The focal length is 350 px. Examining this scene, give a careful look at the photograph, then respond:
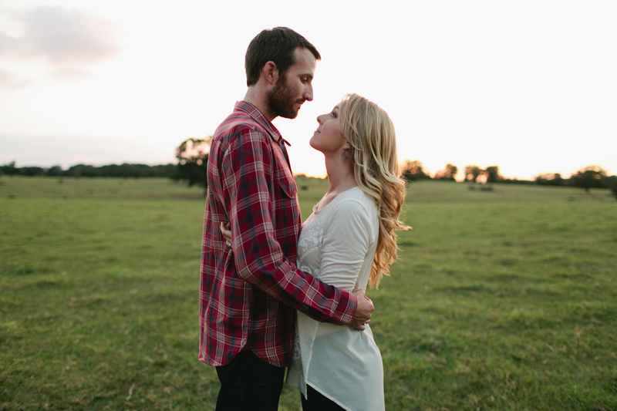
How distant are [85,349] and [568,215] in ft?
84.3

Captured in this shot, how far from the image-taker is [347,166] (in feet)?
7.01

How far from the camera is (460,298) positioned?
7.34m

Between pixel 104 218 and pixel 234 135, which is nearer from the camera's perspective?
pixel 234 135

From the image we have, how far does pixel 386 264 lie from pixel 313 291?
99 cm

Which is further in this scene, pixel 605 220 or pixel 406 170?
pixel 605 220

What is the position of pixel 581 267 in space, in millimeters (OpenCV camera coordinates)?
(7387, 1667, 9492)

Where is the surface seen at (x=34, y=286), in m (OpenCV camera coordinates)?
(-5.98, 1.77, 7.67)

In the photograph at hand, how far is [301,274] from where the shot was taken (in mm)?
1700

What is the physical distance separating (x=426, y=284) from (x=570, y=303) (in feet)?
9.03

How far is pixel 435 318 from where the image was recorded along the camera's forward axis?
20.1ft

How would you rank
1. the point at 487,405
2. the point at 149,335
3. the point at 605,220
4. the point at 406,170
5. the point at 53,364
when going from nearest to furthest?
the point at 406,170 < the point at 487,405 < the point at 53,364 < the point at 149,335 < the point at 605,220

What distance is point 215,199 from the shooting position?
1.95m

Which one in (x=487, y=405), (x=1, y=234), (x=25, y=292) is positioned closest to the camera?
(x=487, y=405)

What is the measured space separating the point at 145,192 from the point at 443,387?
46.8m

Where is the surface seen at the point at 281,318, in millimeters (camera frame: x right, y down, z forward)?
(-148, 628, 1960)

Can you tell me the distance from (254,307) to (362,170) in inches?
38.1

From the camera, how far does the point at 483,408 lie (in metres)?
3.64

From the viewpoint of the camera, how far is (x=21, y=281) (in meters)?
8.00

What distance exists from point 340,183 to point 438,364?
3.55 metres

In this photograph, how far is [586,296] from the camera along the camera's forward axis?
704 cm

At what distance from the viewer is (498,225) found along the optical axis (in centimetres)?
1845

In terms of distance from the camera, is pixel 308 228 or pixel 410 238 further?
pixel 410 238
